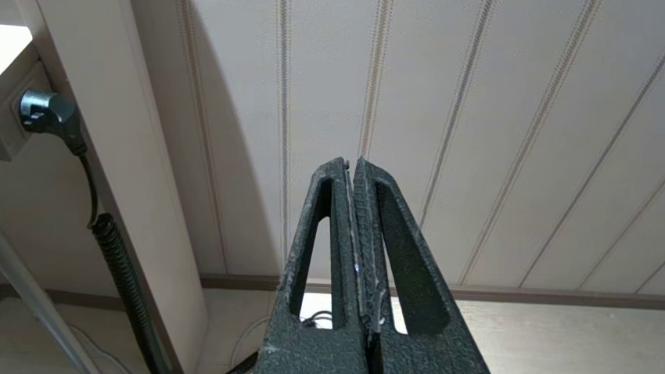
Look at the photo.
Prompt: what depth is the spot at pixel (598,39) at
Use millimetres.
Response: Maybe 687 mm.

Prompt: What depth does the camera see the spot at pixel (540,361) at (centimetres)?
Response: It's 116.2 cm away.

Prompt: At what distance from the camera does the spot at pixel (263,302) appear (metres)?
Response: Close to 1.198 m.

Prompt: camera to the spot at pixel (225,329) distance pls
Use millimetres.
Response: 1156 mm from the camera.

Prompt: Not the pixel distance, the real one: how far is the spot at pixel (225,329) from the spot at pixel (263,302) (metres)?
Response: Around 0.107 m.

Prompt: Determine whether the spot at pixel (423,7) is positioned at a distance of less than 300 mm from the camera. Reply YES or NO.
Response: NO.

